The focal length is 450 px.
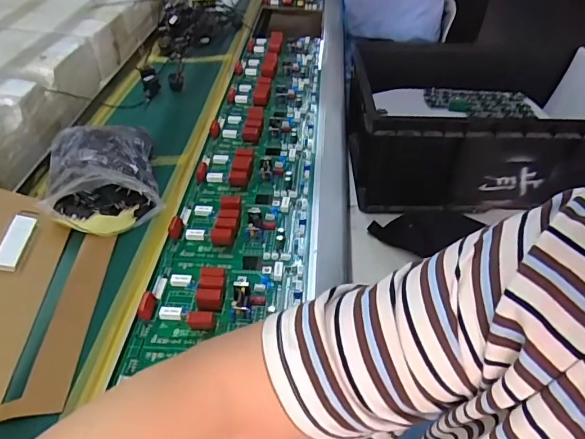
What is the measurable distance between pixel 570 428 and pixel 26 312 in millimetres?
495

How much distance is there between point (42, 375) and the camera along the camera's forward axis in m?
0.427

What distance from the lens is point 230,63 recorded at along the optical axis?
0.939 m

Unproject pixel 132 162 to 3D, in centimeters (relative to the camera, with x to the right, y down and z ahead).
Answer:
(-20.5, -7.4, 60.0)

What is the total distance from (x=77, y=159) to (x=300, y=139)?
1.045 feet

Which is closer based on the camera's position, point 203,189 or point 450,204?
point 203,189

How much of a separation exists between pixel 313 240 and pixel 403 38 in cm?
86.6

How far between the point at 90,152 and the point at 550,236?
0.552 metres

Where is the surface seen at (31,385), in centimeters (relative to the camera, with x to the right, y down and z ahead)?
(-23.0, 14.7, 41.9)

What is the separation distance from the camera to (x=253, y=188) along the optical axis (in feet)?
2.124

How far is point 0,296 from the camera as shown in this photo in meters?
0.498

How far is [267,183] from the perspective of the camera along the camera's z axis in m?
0.654

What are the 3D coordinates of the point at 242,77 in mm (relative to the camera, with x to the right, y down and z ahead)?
(-98, -281, 903)

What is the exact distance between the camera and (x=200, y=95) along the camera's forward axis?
3.261 feet

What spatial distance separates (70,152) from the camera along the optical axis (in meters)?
0.602

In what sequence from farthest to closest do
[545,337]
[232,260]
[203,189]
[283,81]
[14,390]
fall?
[283,81] > [203,189] > [232,260] > [14,390] > [545,337]

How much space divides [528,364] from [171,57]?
34.99 inches

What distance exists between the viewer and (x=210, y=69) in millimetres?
963

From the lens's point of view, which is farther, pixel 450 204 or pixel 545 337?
pixel 450 204

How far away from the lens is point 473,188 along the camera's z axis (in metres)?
0.908

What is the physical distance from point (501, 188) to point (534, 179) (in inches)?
2.60

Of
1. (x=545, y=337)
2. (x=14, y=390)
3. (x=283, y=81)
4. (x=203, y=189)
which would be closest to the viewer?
(x=545, y=337)
